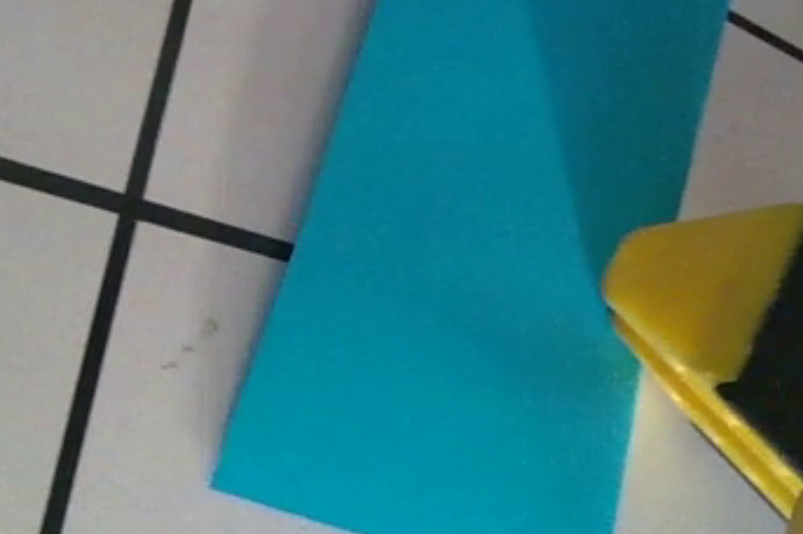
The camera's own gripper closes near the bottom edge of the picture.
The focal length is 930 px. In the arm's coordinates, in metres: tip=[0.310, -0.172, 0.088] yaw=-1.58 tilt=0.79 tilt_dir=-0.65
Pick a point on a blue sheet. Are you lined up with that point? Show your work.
Blue sheet: pixel (438, 396)
Where the gripper would land if lowered vertically: (88, 444)
Error right in the picture: about 0.075 m
Error up in the picture: about 0.005 m
Picture right, in the arm's axes = (cos(yaw), sin(yaw)) = (cos(-1.58), sin(-1.58)) = (-0.009, -1.000)
Picture up, in the arm's axes = (-sin(yaw), cos(yaw)) = (1.000, -0.009)
Move = error right * picture right + error up * picture up = 0.075 * (-0.009, -1.000) + 0.005 * (1.000, -0.009) = (0.004, -0.075) m
Target = tip + move = (0.310, -0.172) + (0.004, -0.075) = (0.314, -0.247) m
Length of the move = sqrt(0.004^2 + (-0.075)^2) = 0.075 m
Lined up (within 0.02 m)? 0.075 >= 0.02, so no
